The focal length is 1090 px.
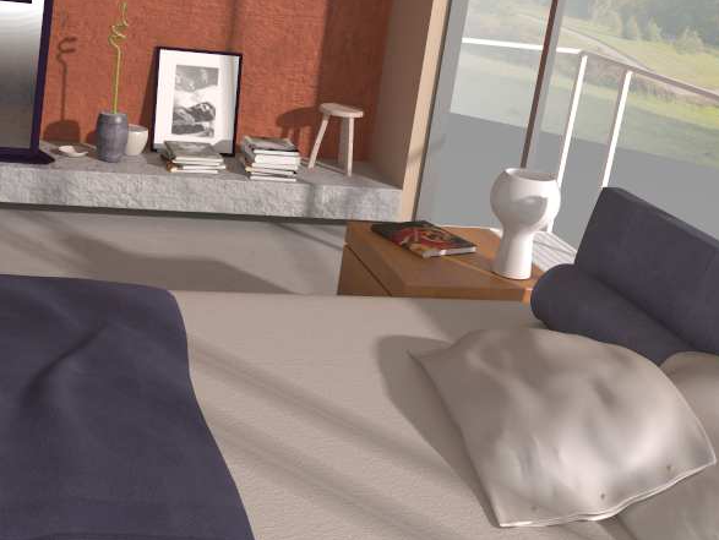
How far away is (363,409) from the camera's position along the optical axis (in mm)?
2505

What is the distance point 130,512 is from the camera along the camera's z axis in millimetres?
1923

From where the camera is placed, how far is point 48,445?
205cm

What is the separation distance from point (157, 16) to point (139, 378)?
3536 mm

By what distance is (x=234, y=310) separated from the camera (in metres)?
2.95

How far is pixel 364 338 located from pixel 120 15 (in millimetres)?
3227

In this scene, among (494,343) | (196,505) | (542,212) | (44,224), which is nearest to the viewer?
(196,505)

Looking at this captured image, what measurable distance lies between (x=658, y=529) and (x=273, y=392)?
0.88m

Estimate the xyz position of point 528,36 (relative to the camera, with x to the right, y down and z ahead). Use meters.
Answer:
(3.42, -4.75, 22.08)

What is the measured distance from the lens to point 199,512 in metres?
1.96

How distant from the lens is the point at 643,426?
2242mm

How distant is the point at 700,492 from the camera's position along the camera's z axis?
7.02 feet

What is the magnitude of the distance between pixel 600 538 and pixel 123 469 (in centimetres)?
92

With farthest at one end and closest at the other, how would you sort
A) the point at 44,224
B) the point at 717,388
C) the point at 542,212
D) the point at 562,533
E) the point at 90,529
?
1. the point at 44,224
2. the point at 542,212
3. the point at 717,388
4. the point at 562,533
5. the point at 90,529

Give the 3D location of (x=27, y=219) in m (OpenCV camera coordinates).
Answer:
(-1.61, -0.24, 5.18)

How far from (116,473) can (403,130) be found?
3.88m

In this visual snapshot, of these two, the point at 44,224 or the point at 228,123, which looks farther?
the point at 228,123

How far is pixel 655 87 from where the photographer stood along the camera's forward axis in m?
21.4

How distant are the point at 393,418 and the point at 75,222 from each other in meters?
3.17

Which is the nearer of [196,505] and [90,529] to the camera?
[90,529]

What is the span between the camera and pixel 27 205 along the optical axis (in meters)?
5.39

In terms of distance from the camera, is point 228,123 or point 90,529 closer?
point 90,529

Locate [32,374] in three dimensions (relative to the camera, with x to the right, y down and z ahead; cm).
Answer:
(-71, 23, 233)
